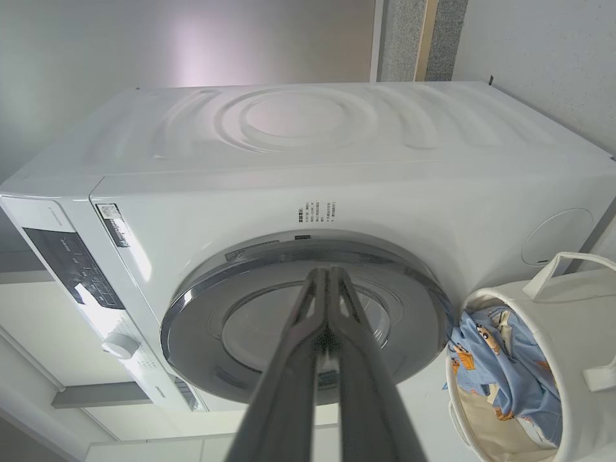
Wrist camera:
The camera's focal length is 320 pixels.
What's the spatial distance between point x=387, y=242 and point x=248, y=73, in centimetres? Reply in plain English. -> The segment joining point x=387, y=242 and point x=248, y=73 has a length of 102.1 cm.
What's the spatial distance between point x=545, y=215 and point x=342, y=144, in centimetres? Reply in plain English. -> The segment joining point x=545, y=215 and point x=342, y=144 has a length of 31.5 cm.
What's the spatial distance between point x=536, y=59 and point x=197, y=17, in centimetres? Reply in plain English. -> The segment joining point x=536, y=59 and point x=197, y=17 has a length of 103.1 cm.
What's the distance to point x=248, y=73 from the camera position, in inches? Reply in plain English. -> Point x=248, y=73 sits 46.8 in from the camera.
